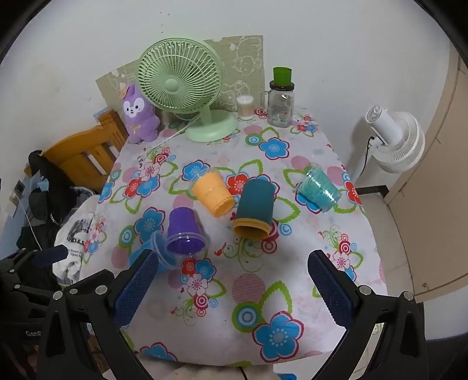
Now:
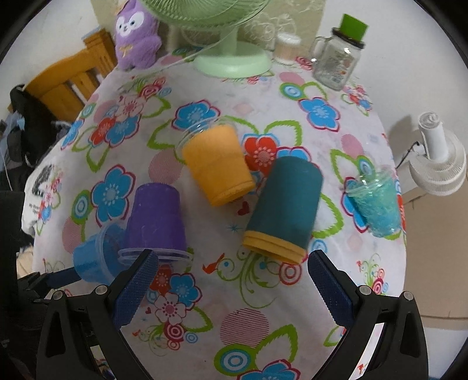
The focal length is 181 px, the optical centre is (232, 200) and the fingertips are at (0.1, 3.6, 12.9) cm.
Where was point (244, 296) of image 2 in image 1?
[242, 265]
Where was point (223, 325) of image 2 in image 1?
[233, 288]
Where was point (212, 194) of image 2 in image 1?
[212, 208]
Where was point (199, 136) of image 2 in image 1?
[199, 180]
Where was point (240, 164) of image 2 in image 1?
[224, 190]
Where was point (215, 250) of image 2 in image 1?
[220, 241]
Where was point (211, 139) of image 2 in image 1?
[206, 179]
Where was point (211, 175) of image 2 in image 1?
[209, 197]
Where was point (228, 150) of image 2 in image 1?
[217, 183]
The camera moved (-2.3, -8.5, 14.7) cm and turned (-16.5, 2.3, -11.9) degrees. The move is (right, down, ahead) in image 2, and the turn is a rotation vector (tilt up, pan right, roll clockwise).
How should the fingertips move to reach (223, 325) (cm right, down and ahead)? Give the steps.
Same point in image 1: (233, 288)
Lens distortion: too large to triangulate
Depth: about 17.5 cm
Right of the camera: about -1.0 cm
Down from the camera: about 14.8 cm
From the fingertips = (right, down, depth) - fingertips = (-1.0, 14.8, 17.5) - (0.1, 3.6, 12.9) = (-1.1, 11.2, 4.6) cm
Between the fingers? no
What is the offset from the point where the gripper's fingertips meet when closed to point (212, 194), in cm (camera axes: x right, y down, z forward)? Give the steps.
Same point in image 1: (212, 208)
Lens distortion: small
Corrected for the turn = (212, 208) rotated by (16.5, -2.3, 11.9) degrees = (208, 150)
Disparity in y = 150 - 194 = -44 px
Pixels from centre = 150 - 200 = -50 px
Depth = (focal length * move down - pixels from centre * move ahead) / disparity = (181 * (-8.5) - (-50) * 14.7) / (-44) = (-1538.5 - (-735)) / (-44) = -803.5 / (-44) = 18.3 cm
Right of the camera = (x - centre x) * depth / focal length = (212 - 232) * 18.3 / 181 = -2.0 cm
Down from the camera = (y - centre y) * depth / focal length = (194 - 200) * 18.3 / 181 = -0.6 cm
From the fingertips = (right, down, depth) - fingertips = (-2.0, -0.6, 18.3) - (0.1, 3.6, 12.9) = (-2.1, -4.2, 5.4) cm
Between the fingers? no
